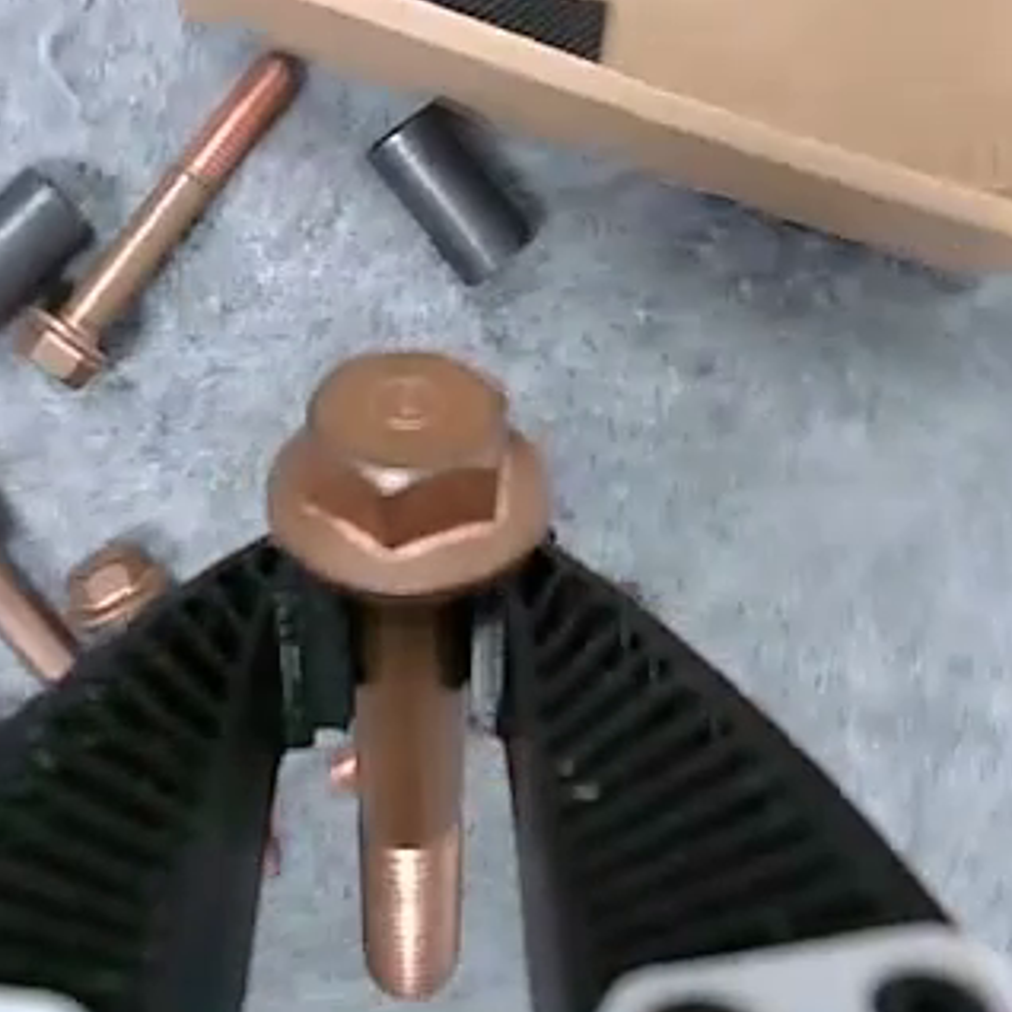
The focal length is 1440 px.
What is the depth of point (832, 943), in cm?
8.0
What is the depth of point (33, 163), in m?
0.279
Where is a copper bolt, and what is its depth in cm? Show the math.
Pixel: (62, 338)
Opposite edges: (42, 367), (301, 78)
Span in the image = sqrt((301 - 42)^2 + (367 - 78)^2) = 388 px
Real span ≈ 7.5 cm
Distance = focal length * real span / span in the image = 1440 * 7.5 / 388 = 27.8 cm
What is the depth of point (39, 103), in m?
0.279
